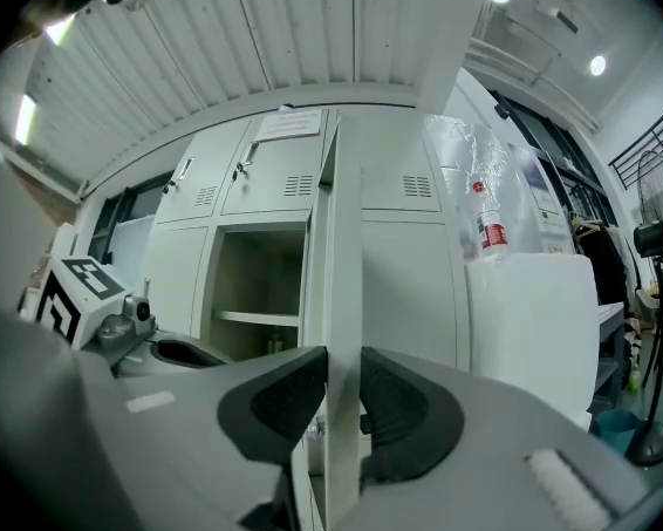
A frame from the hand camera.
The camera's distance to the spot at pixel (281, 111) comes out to 50cm.
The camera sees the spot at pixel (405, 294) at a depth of 32cm.
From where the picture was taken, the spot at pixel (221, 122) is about 120cm away.
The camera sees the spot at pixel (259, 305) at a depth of 68cm.
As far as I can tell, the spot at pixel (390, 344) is 31cm from the camera.
